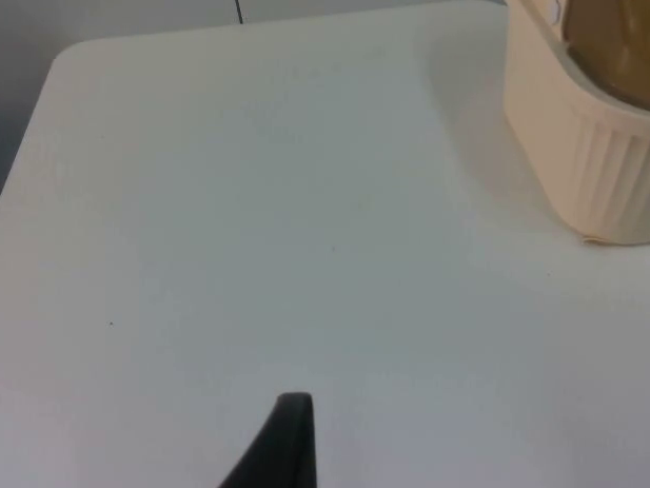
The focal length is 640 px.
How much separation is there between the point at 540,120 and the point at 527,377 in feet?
0.671

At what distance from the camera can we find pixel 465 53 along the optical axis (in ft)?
2.200

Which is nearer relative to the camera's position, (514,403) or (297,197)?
(514,403)

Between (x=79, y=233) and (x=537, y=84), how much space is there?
1.257ft

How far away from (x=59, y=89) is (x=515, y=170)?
475mm

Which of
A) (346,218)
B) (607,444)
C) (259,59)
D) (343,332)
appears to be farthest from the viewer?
(259,59)

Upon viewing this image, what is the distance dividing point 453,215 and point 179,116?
0.964 ft

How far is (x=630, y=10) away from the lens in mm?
407

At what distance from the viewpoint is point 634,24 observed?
0.405 m

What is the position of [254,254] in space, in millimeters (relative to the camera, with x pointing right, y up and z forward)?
(-56, -8, 509)

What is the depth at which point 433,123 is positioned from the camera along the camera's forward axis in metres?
0.599

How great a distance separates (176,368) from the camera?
443 mm

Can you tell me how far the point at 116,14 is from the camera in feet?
2.412

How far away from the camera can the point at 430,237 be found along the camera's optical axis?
0.504 meters

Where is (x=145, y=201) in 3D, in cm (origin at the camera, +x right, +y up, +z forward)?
(-15.5, 3.6, 56.1)

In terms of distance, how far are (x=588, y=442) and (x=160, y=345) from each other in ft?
0.938

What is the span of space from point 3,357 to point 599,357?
1.341 feet

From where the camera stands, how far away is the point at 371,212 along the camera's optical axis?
0.529m

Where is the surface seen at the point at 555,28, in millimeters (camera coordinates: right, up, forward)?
(157, 146, 445)

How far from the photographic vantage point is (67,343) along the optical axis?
18.36 inches

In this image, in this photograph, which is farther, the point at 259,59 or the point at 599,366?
the point at 259,59

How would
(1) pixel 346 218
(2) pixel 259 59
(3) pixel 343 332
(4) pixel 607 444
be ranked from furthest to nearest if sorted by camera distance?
(2) pixel 259 59
(1) pixel 346 218
(3) pixel 343 332
(4) pixel 607 444
